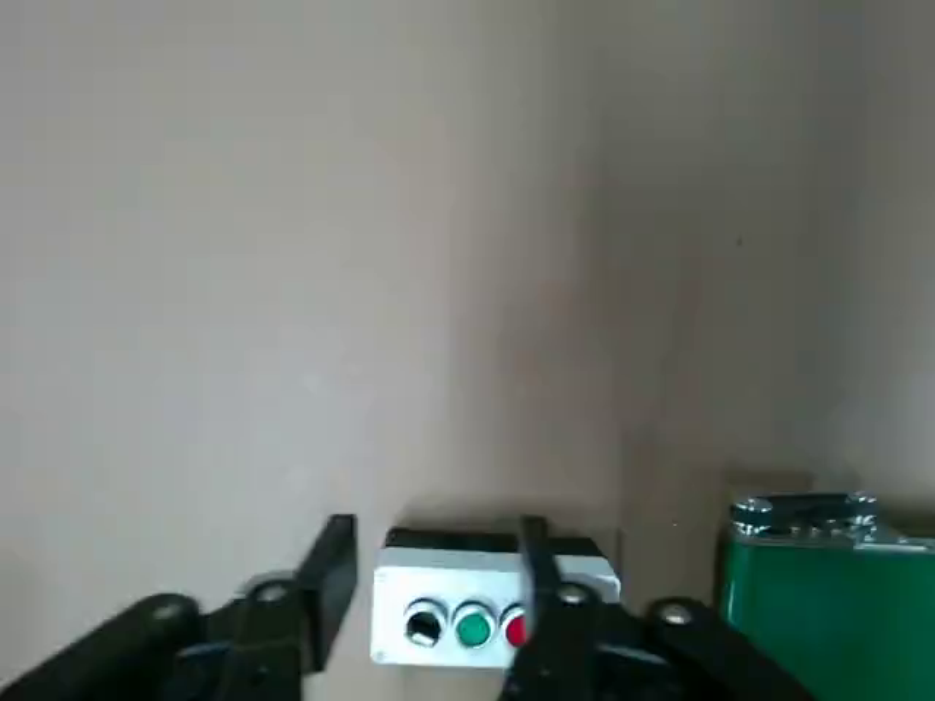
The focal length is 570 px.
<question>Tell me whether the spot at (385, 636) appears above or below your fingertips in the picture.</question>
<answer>Below</answer>
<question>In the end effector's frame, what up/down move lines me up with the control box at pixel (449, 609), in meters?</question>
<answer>Down by 0.151 m</answer>
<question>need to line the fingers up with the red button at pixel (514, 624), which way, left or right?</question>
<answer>Right</answer>
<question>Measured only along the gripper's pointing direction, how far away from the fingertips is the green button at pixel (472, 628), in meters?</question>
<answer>0.207 m</answer>
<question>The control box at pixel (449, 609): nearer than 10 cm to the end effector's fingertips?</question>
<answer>No</answer>
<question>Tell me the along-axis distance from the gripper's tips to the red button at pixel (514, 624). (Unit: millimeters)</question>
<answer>208 mm</answer>
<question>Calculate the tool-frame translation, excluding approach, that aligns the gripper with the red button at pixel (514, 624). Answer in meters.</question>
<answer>Right by 0.035 m / down by 0.157 m</answer>
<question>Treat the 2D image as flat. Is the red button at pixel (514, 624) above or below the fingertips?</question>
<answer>Below</answer>
